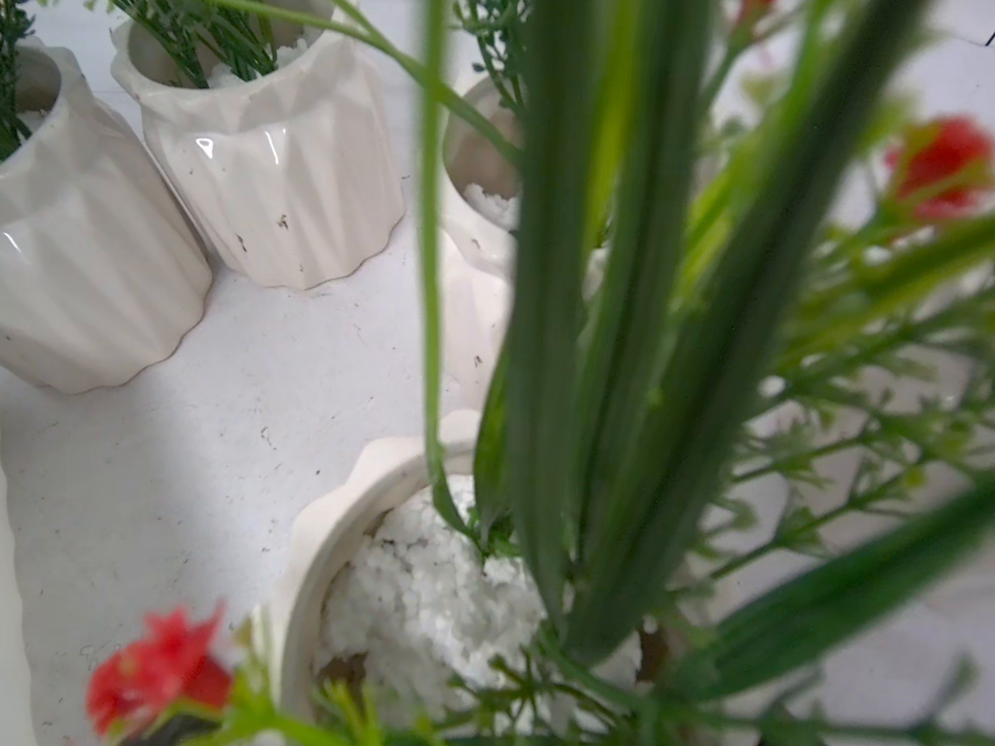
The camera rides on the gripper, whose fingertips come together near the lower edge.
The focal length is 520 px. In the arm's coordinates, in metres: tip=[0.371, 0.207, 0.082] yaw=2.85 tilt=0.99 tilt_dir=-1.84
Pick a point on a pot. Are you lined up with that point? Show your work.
Pot: pixel (52, 260)
Spot straight below the gripper: (479, 724)
Error right in the picture ≈ -0.135 m
Error up in the picture ≈ 0.119 m
Picture right, in the arm's axes = (cos(yaw), sin(yaw)) = (cos(2.85), sin(2.85)) = (-0.958, 0.287)
Picture up, in the arm's axes = (-sin(yaw), cos(yaw)) = (-0.287, -0.958)
Move = error right × picture right + error up × picture up = -0.135 × (-0.958, 0.287) + 0.119 × (-0.287, -0.958) = (0.095, -0.153) m
New position = tip + move = (0.371, 0.207) + (0.095, -0.153) = (0.466, 0.054) m
Length of the move = √(0.095² + (-0.153)²) = 0.180 m
Lined up (within 0.02 m)? 0.180 ≥ 0.02, so no
